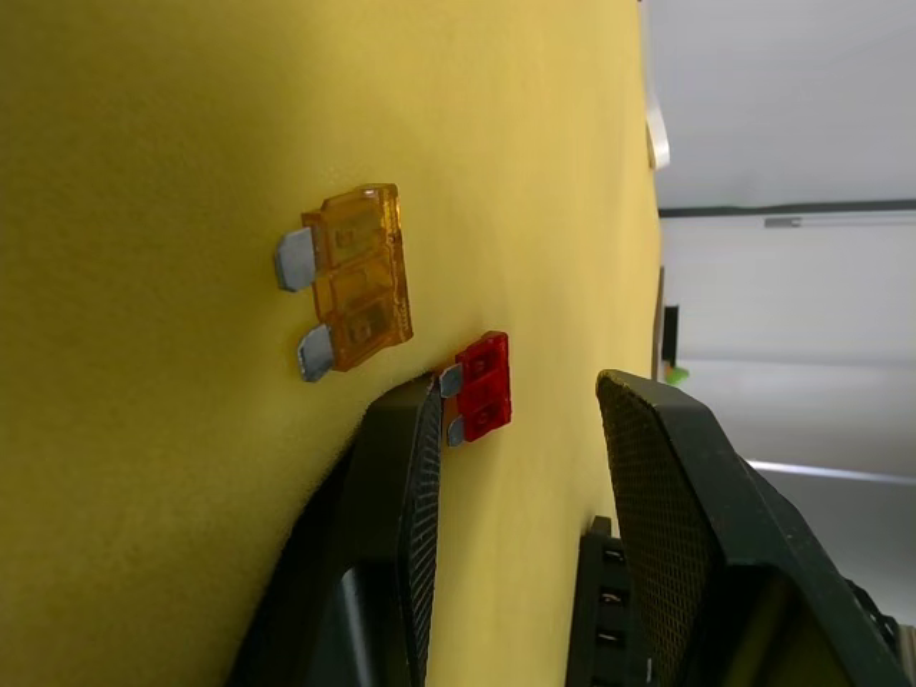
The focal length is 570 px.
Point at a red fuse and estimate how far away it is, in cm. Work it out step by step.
Position in the image: (475, 379)
Edge pixels: (473, 343), (478, 437)
Size in the image = √((478 - 473)² + (437 - 343)²) = 94 px
Actual size ≈ 1.8 cm
Distance = focal length × actual size / size in the image = 570 × 1.8 / 94 = 10.9 cm
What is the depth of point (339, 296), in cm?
6.9
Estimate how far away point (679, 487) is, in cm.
6.3
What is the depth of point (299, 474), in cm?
6.7
